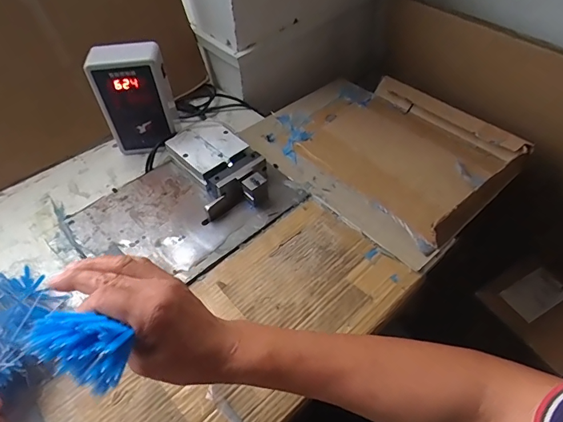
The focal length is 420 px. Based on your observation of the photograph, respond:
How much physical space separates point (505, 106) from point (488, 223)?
0.23m

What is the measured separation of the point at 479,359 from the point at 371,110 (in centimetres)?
56.7

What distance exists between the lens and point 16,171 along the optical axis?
743 mm

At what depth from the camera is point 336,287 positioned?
0.56 m

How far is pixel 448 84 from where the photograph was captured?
0.88 metres

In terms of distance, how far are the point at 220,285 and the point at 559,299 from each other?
75.1 centimetres

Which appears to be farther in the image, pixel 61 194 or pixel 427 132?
pixel 427 132

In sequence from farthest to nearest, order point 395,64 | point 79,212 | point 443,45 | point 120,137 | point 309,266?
point 395,64, point 443,45, point 120,137, point 79,212, point 309,266

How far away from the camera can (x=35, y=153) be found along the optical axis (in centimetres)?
75.1

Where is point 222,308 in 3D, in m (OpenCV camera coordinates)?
(-0.078, 0.129, 0.546)

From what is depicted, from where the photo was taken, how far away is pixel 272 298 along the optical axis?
0.56m

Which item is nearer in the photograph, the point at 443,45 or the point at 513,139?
the point at 513,139

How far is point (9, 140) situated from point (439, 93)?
857 millimetres

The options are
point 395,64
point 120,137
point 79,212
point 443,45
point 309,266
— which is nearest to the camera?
point 309,266

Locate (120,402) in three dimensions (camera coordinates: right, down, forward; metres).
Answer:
(-0.184, 0.220, 0.476)

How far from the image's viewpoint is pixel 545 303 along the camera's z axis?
87.2 centimetres

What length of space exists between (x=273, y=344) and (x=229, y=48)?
0.60 meters

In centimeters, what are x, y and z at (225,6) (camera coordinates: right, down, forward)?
(-9.6, -35.4, 71.9)

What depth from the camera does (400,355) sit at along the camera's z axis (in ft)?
1.22

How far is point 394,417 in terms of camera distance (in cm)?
36.0

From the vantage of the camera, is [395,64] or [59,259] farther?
[395,64]

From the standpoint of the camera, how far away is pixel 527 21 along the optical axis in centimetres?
64.5

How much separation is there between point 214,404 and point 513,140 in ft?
2.05
